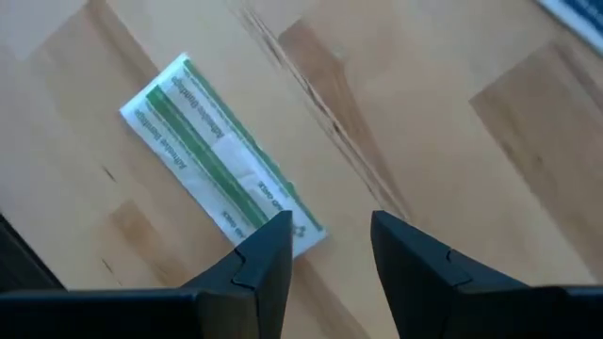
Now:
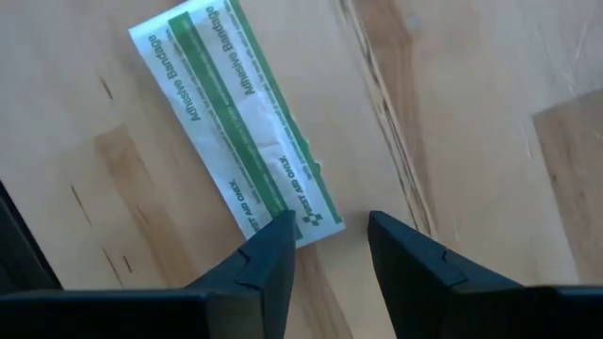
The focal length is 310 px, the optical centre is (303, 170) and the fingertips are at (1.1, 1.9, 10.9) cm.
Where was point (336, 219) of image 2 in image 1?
[318, 228]
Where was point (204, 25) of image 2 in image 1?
[173, 92]
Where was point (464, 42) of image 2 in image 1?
[388, 57]
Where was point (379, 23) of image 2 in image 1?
[311, 60]
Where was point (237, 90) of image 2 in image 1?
[210, 136]
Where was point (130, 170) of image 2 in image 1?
[143, 233]
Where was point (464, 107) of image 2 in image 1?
[405, 110]
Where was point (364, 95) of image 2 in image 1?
[315, 124]
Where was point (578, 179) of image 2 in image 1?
[530, 145]
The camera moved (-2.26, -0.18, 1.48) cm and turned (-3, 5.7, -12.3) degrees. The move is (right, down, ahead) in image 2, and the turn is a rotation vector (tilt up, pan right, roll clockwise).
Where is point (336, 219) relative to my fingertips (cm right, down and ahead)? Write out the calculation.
Same point in image 1: (318, 228)
Lens distortion: small
Corrected for the turn = (318, 228) rotated by (3, -5.7, 12.3) degrees = (276, 210)
Parallax in x = 276 - 336 = -60 px
Pixels from centre = 276 - 303 = -27 px
Depth = (focal length * move right - pixels from centre * move ahead) / parallax = (310 * (-2.26) - (-27) * 1.48) / (-60) = (-700.6 - (-39.96)) / (-60) = -660.64 / (-60) = 11.0 cm
Right of the camera = (x - centre x) * depth / focal length = (336 - 303) * 11.0 / 310 = 1.2 cm
Down from the camera = (y - centre y) * depth / focal length = (219 - 170) * 11.0 / 310 = 1.7 cm
From the fingertips = (right, down, depth) - fingertips = (1.2, 1.7, 11.0) - (1.1, 1.9, 10.9) = (0.1, -0.2, 0.1) cm
Would closing now pinch that exact spot? yes
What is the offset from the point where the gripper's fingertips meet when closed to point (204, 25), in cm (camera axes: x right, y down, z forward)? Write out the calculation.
Same point in image 1: (173, 92)
Lens distortion: small
Corrected for the turn = (173, 92) rotated by (3, -5.7, 12.3) degrees = (156, 39)
Parallax in x = 156 - 204 = -48 px
Pixels from centre = 156 - 303 = -147 px
Depth = (focal length * move right - pixels from centre * move ahead) / parallax = (310 * (-2.26) - (-147) * 1.48) / (-48) = (-700.6 - (-217.56)) / (-48) = -483.04 / (-48) = 10.1 cm
Right of the camera = (x - centre x) * depth / focal length = (204 - 303) * 10.1 / 310 = -3.2 cm
Down from the camera = (y - centre y) * depth / focal length = (25 - 170) * 10.1 / 310 = -4.7 cm
From the fingertips = (right, down, depth) - fingertips = (-3.2, -4.7, 10.1) - (1.1, 1.9, 10.9) = (-4.3, -6.6, -0.8) cm
Would closing now pinch that exact spot? no
